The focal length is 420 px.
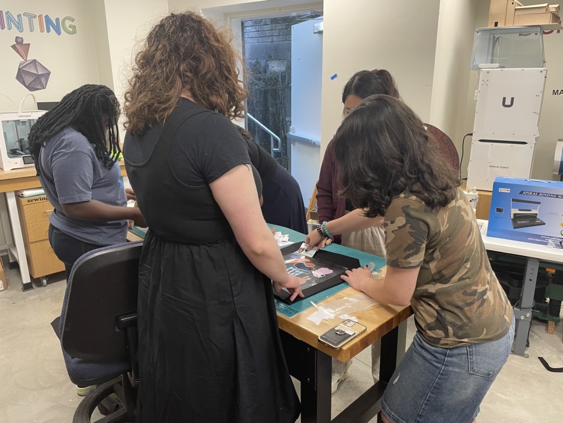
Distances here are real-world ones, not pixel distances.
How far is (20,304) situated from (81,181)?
6.19 ft

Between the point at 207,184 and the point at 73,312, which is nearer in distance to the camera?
the point at 207,184

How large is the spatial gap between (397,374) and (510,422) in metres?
1.08

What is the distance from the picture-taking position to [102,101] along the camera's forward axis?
1.75 meters

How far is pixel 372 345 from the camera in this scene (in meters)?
1.95

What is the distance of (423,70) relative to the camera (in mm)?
2727

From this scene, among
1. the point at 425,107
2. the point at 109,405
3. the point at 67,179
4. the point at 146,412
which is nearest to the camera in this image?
the point at 146,412

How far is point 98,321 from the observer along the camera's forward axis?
127cm

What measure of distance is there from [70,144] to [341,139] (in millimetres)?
1112

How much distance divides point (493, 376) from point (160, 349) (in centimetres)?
90

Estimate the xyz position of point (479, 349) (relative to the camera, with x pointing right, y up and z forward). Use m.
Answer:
(0.52, -0.36, 1.10)

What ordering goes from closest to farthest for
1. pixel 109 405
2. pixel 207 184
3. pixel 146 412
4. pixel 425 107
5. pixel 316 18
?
pixel 207 184 < pixel 146 412 < pixel 109 405 < pixel 425 107 < pixel 316 18

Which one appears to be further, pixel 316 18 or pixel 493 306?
pixel 316 18

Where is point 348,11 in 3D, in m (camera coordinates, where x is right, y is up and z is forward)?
(0.47, 1.39, 2.95)

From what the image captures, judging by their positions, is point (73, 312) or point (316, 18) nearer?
point (73, 312)

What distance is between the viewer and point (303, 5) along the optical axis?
3420mm

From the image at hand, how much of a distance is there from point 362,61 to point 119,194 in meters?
1.96

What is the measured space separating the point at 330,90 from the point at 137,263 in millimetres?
2334

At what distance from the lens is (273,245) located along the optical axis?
1.07 meters

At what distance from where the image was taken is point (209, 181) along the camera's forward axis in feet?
3.23

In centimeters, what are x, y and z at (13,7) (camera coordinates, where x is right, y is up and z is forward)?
(-214, 163, 338)

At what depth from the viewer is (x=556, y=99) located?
133 inches

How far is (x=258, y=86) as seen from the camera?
3.98 metres
